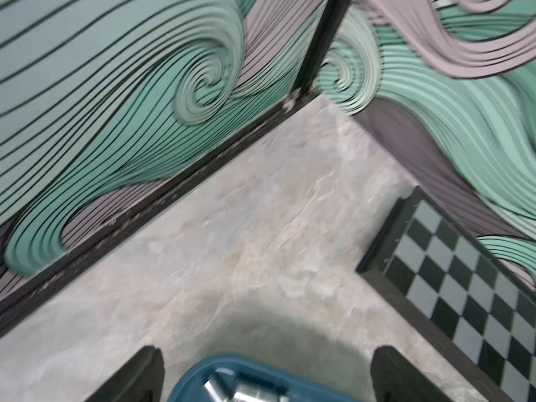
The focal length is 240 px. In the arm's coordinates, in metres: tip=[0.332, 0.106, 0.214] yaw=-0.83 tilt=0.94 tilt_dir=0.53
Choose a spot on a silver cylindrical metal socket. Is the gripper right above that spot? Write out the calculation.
Silver cylindrical metal socket: at (251, 395)
Where the gripper would land: (216, 348)
Offset right in the picture ≈ 0.040 m
Offset up in the picture ≈ -0.044 m
Picture right, in the arm's axes = (cos(yaw), sin(yaw)) = (cos(-0.83), sin(-0.83)) = (0.675, -0.738)
Picture up, in the arm's axes = (-sin(yaw), cos(yaw)) = (0.738, 0.675)
Move = offset right × picture right + offset up × picture up = 0.040 × (0.675, -0.738) + (-0.044) × (0.738, 0.675) = (-0.005, -0.059) m
Goal = tip + move = (0.332, 0.106) + (-0.005, -0.059) = (0.327, 0.047) m
Distance to move = √((-0.005)² + (-0.059)²) = 0.059 m
Lined up (within 0.02 m)? 0.059 ≥ 0.02, so no
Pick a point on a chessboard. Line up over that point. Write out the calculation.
Chessboard: at (510, 345)
Where the gripper would land: (216, 348)
Offset right in the picture ≈ 0.402 m
Offset up in the picture ≈ 0.001 m
Picture right, in the arm's axes = (cos(yaw), sin(yaw)) = (cos(-0.83), sin(-0.83)) = (0.675, -0.738)
Picture up, in the arm's axes = (-sin(yaw), cos(yaw)) = (0.738, 0.675)
Move = offset right × picture right + offset up × picture up = 0.402 × (0.675, -0.738) + 0.001 × (0.738, 0.675) = (0.272, -0.296) m
Goal = tip + move = (0.332, 0.106) + (0.272, -0.296) = (0.604, -0.190) m
Distance to move = √(0.272² + (-0.296)²) = 0.402 m
Lined up before moving (within 0.02 m)? 0.402 ≥ 0.02, so no
